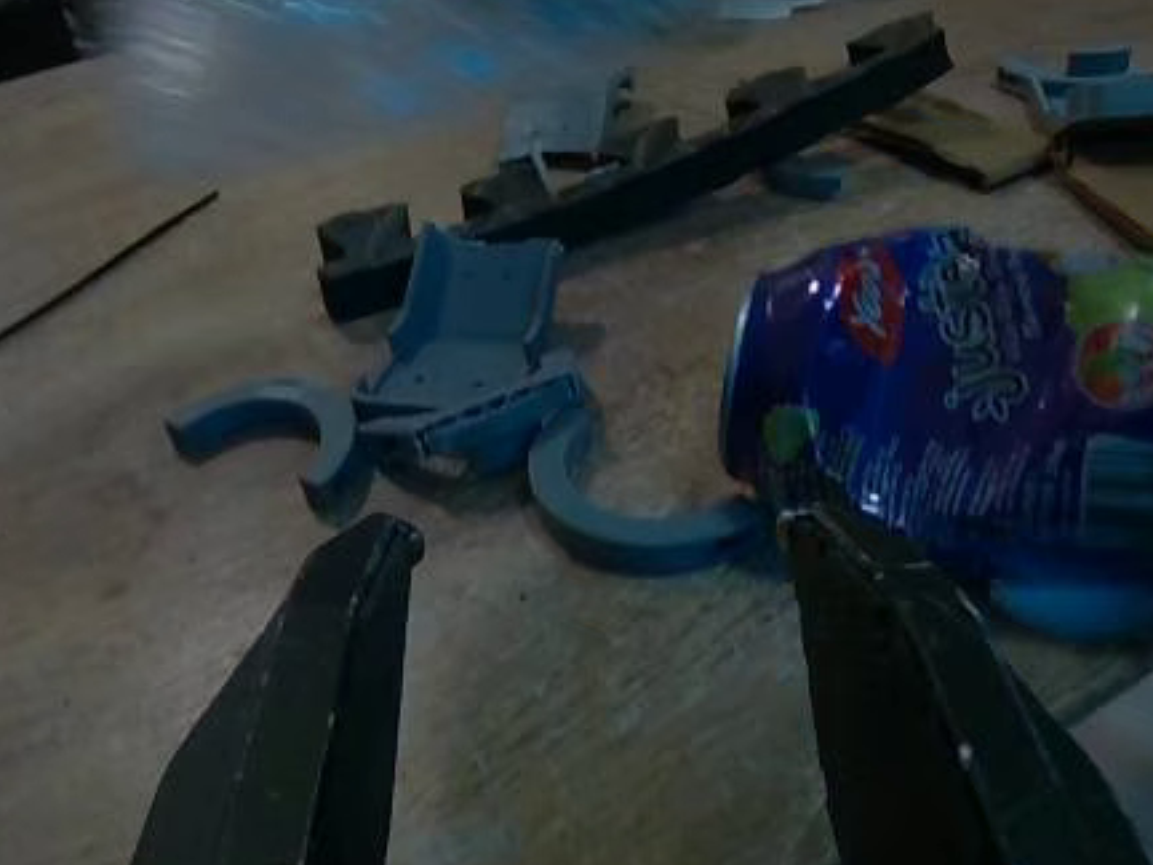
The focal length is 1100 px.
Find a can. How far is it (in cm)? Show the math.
Pixel: (1063, 420)
Opposite edges: (987, 576), (1032, 251)
Size in pixels = √((1032 − 987)² + (576 − 251)²) = 328 px
Real size ≈ 6.6 cm
Distance = focal length × real size ÷ size in pixels = 1100 × 6.6 ÷ 328 = 22.1 cm
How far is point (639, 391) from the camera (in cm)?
31.3
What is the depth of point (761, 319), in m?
0.240
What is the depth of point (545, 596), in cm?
25.4
